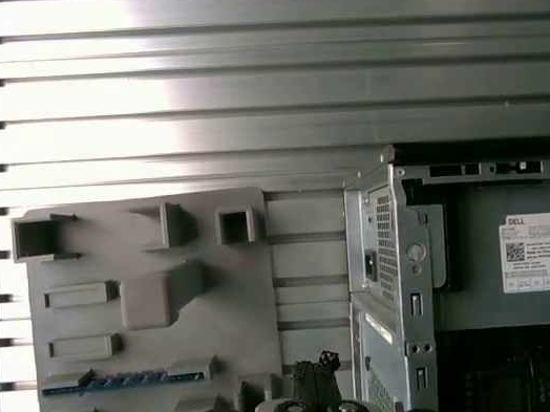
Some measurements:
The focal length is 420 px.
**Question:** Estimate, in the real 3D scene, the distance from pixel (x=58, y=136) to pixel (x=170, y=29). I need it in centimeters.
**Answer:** 14.3 centimeters

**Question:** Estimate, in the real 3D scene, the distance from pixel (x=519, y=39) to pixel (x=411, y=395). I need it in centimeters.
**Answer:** 35.1 centimeters

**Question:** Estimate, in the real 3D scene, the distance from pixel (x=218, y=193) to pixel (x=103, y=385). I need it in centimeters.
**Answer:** 19.1 centimeters

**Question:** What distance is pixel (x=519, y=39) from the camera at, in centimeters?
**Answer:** 38.6 centimeters

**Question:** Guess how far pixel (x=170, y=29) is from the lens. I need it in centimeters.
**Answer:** 39.1 centimeters

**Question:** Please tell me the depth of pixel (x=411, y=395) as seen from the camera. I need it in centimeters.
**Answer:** 20.4 centimeters

